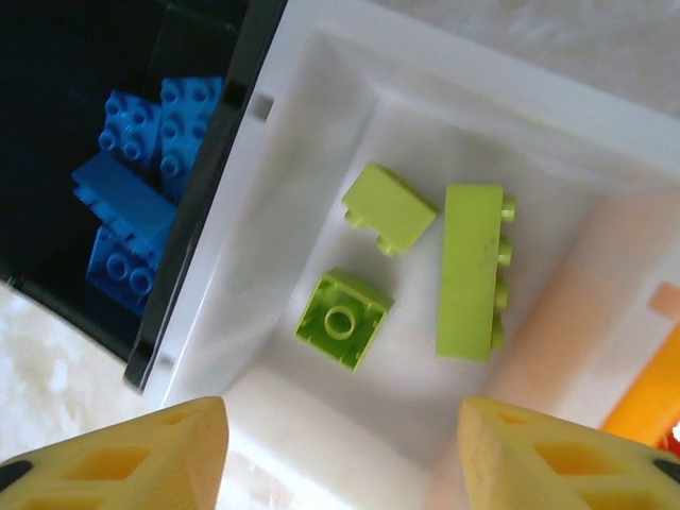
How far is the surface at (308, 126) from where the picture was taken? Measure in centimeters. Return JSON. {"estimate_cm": 13.3}
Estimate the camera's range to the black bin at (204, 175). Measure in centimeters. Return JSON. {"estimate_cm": 12.6}
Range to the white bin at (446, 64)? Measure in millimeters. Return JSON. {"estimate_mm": 101}
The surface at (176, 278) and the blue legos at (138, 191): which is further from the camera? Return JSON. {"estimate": "blue legos at (138, 191)"}
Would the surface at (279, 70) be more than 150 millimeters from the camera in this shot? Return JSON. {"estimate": false}
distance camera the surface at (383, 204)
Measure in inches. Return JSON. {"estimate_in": 6.2}
